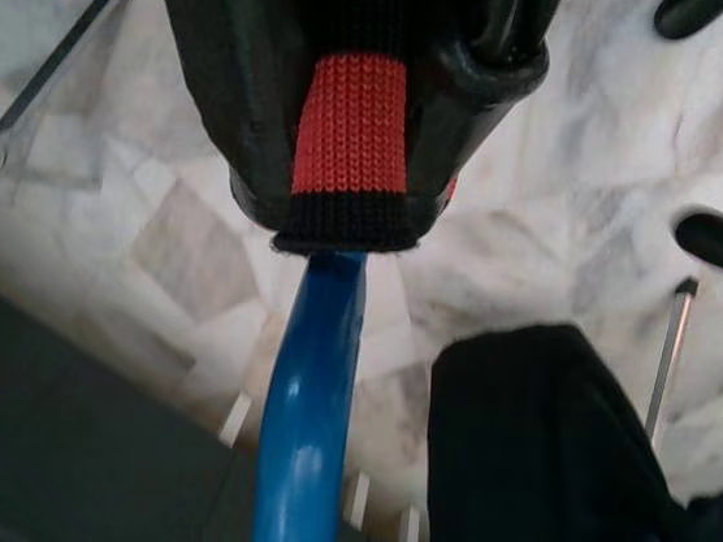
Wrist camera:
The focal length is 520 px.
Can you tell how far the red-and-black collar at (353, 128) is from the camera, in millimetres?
59 mm
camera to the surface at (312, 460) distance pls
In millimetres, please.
76 mm
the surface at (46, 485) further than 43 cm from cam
Yes
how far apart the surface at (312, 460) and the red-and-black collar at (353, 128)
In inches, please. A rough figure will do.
2 in
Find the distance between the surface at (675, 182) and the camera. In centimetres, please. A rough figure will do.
86 cm
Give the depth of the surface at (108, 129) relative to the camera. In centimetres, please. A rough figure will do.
94 cm
